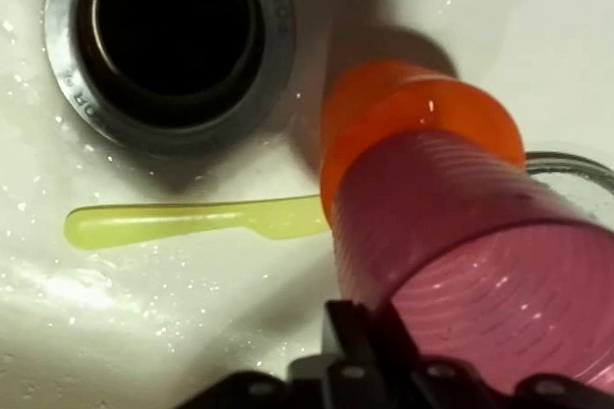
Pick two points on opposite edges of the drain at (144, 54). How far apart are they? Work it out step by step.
Actual span ≈ 11.2 cm
Edges: (49, 54), (293, 54)
Span in pixels = 293 − 49 = 244 px
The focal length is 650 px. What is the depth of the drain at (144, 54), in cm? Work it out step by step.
Depth = focal length × actual span / span in pixels = 650 × 11.2 / 244 = 29.8 cm
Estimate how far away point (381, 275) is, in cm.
15.8
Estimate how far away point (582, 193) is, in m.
0.33
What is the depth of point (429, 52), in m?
0.30
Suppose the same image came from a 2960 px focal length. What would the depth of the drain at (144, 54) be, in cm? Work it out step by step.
Depth = focal length × actual span / span in pixels = 2960 × 11.2 / 244 = 135.9 cm
